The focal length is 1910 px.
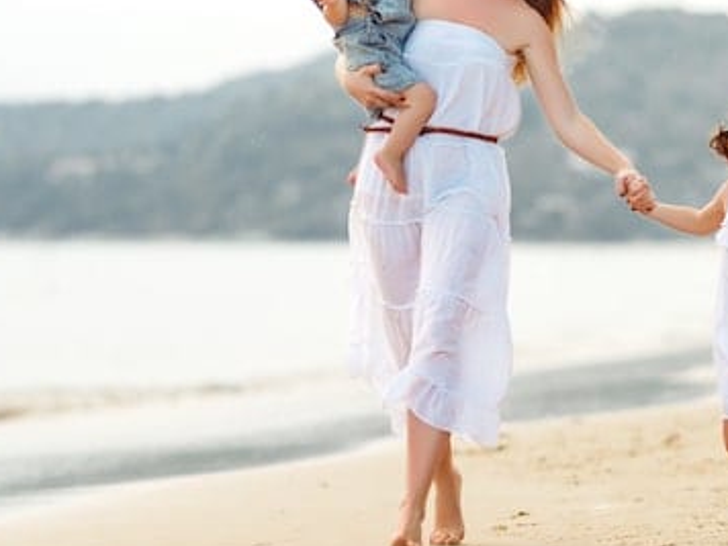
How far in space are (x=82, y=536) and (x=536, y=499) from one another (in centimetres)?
190

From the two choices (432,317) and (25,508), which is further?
(25,508)

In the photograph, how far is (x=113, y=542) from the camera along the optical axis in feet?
24.7

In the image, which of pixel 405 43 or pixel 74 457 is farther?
pixel 74 457

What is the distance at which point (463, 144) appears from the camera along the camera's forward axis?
607 cm

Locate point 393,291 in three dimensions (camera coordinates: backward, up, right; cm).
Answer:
(-624, -6, 10)

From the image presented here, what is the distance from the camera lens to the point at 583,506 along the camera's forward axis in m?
7.77

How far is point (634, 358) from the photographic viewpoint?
22.3 meters

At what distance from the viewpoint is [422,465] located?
237 inches

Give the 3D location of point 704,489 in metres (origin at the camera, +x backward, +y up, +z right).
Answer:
(-8.15, -0.90, 1.42)

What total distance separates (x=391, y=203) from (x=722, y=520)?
1.82 meters

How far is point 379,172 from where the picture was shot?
615cm

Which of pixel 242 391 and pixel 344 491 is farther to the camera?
pixel 242 391

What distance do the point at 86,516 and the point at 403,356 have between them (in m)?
2.99

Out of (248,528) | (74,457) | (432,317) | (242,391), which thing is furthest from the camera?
(242,391)

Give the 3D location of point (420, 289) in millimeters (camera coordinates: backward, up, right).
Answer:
(-6120, -51, 178)

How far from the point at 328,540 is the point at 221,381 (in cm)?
1648

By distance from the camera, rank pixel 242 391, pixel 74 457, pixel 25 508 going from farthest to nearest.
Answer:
pixel 242 391 > pixel 74 457 > pixel 25 508

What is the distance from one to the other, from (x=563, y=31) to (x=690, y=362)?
14.9 meters

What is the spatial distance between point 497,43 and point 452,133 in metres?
0.35

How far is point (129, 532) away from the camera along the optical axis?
7.88 metres

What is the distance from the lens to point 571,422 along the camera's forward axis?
1350 centimetres

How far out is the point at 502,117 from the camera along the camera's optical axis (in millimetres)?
6145
